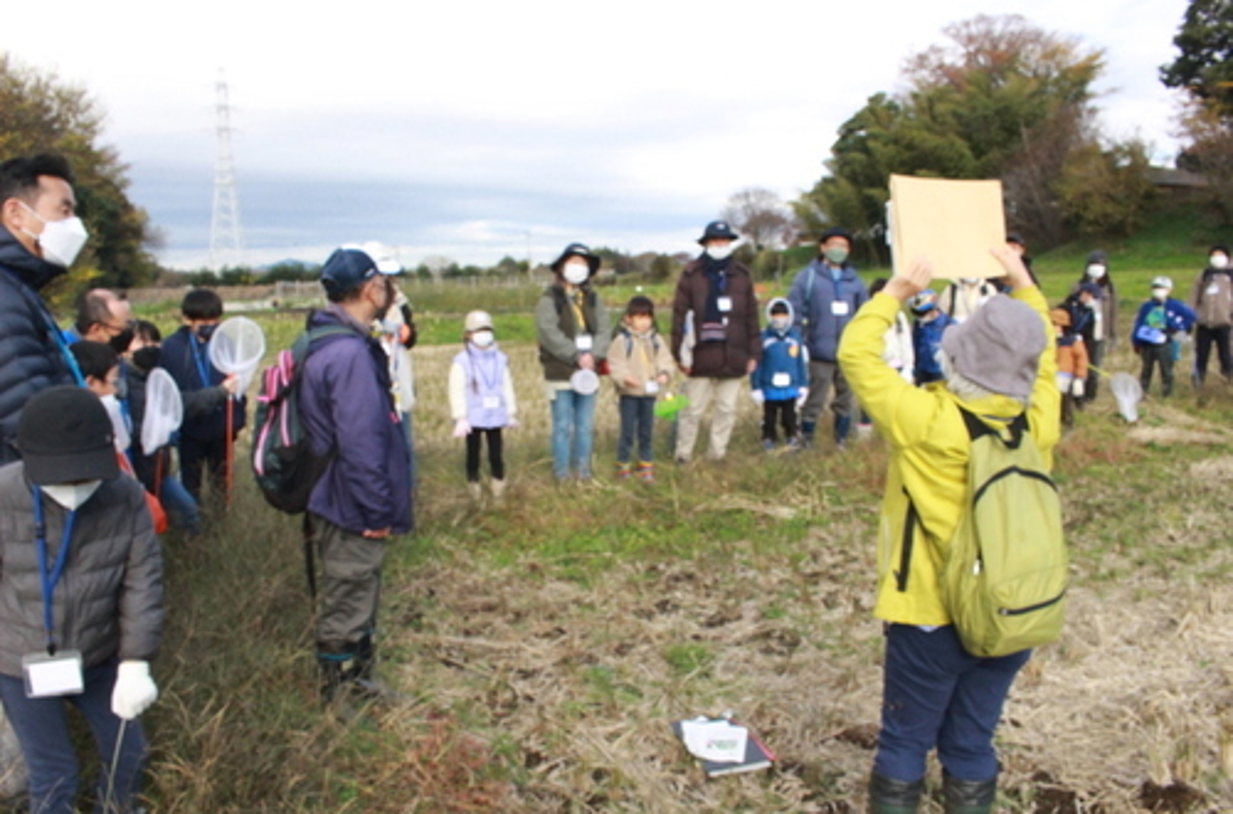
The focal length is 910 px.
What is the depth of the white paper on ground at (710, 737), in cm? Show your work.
Edge pixels: (680, 736), (746, 744)
Real size ≈ 26.4 cm
Size in pixels = sqrt((746 - 680)^2 + (744 - 736)^2) = 66 px
Distance = focal length * real size / size in pixels = 910 * 26.4 / 66 = 364.0 cm
